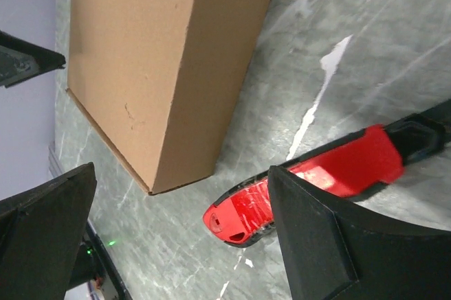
Current distance from fingertips to the box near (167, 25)?
[A] 37.1 centimeters
[B] 8.4 centimeters
[C] 4.0 centimeters
[D] 17.6 centimeters
Answer: B
